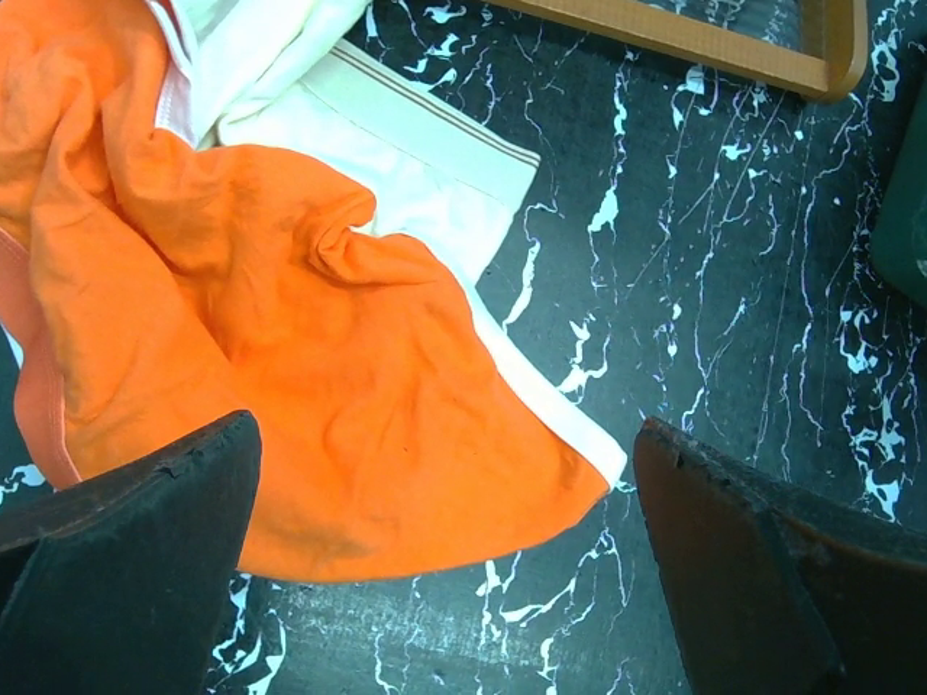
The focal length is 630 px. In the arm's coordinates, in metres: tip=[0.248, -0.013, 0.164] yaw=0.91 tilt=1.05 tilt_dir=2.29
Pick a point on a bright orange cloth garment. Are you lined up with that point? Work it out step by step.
Bright orange cloth garment: at (196, 296)
Spot straight below the gripper: (362, 434)
Error right in the picture ≈ -0.069 m
Error up in the picture ≈ 0.058 m
Picture right, in the arm's axes = (cos(yaw), sin(yaw)) = (cos(0.91), sin(0.91)) = (0.614, 0.790)
Picture up, in the arm's axes = (-sin(yaw), cos(yaw)) = (-0.790, 0.614)
Move = error right × picture right + error up × picture up = -0.069 × (0.614, 0.790) + 0.058 × (-0.790, 0.614) = (-0.088, -0.019) m
Goal = tip + move = (0.248, -0.013) + (-0.088, -0.019) = (0.160, -0.032) m
Distance to move = √((-0.088)² + (-0.019)²) = 0.090 m
Lined up (within 0.02 m)? 0.090 ≥ 0.02, so no
